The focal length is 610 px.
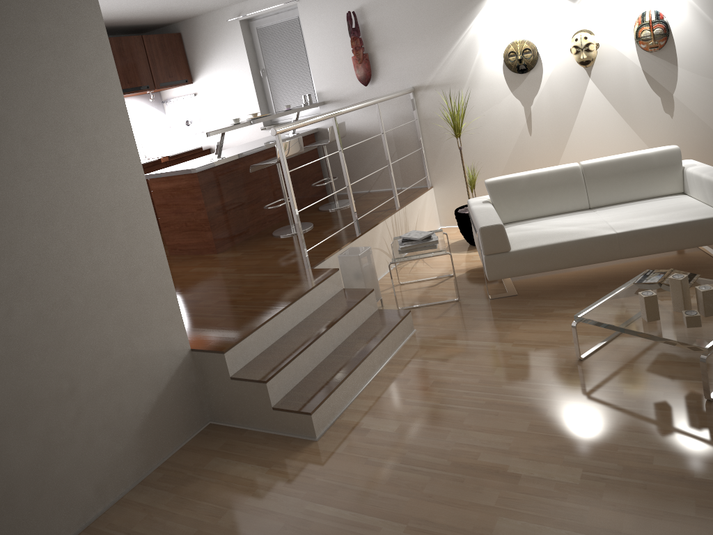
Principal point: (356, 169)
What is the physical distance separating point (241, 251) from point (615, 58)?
362cm

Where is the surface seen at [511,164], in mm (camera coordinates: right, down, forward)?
(1491, -56, 5868)

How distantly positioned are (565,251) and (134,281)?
2715 millimetres

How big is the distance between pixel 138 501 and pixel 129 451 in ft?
0.78

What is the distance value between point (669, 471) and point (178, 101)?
22.4 feet

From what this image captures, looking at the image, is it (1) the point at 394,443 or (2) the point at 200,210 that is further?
(2) the point at 200,210

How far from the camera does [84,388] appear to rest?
9.35 ft

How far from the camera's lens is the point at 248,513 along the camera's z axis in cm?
265

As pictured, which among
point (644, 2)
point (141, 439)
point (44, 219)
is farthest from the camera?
point (644, 2)

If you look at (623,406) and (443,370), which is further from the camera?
(443,370)

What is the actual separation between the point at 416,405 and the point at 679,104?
347 centimetres

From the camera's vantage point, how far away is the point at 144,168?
690 centimetres

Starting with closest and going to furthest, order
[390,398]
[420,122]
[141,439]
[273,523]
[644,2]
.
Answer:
[273,523]
[141,439]
[390,398]
[644,2]
[420,122]

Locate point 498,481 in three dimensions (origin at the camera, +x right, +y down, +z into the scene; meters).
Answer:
(0.59, 1.29, 2.53)

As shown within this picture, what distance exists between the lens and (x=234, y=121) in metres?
5.60

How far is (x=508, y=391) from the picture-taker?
3160 mm

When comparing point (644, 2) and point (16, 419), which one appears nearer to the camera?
point (16, 419)

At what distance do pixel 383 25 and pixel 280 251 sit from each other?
2.59 m

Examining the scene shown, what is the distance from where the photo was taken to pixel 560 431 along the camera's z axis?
2.76m

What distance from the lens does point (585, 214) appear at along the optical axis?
4493 millimetres

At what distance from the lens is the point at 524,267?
13.6ft

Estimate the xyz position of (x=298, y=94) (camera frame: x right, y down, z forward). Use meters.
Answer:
(-0.67, -0.88, 7.07)

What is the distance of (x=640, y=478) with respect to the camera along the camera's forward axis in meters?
2.38
